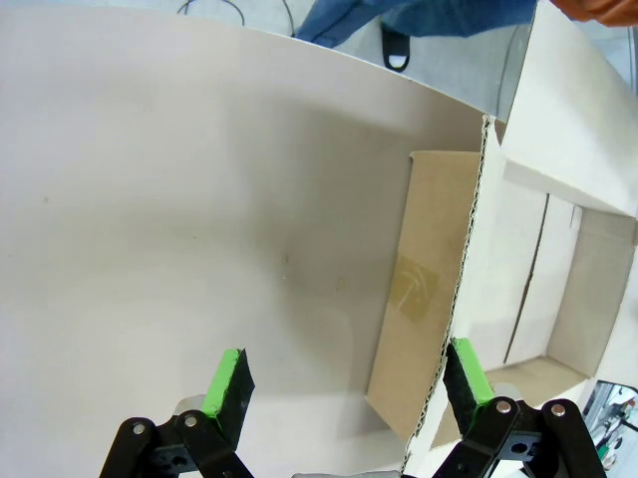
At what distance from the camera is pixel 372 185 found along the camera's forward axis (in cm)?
30.3

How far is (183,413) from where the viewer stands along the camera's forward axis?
9.8cm

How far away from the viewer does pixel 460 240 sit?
9.91 inches

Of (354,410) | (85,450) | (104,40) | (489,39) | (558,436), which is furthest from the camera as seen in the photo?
(489,39)

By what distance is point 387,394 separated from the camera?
1.047ft

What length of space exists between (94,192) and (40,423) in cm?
22.1

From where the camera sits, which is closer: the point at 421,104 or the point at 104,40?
the point at 104,40

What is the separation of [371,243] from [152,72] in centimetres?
22.6

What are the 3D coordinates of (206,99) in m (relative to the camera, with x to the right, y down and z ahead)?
(-0.080, -0.104, 0.237)

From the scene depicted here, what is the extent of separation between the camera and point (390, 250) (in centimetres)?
32.4

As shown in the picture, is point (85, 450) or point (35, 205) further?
point (85, 450)

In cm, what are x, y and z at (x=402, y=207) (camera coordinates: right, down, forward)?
(7.5, -3.3, 31.9)

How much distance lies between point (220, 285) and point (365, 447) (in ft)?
0.870

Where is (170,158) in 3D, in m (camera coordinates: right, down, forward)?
(-0.105, -0.061, 0.237)

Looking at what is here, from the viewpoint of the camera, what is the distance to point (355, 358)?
33.7cm

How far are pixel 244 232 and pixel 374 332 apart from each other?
0.159m

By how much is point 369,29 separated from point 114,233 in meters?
1.240

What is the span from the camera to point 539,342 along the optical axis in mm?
471

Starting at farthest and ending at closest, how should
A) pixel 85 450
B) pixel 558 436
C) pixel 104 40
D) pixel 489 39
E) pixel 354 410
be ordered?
pixel 489 39, pixel 354 410, pixel 85 450, pixel 104 40, pixel 558 436

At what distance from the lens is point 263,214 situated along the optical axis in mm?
273

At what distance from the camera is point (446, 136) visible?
1.057ft

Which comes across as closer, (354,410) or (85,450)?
(85,450)

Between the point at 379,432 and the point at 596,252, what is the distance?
0.399 m
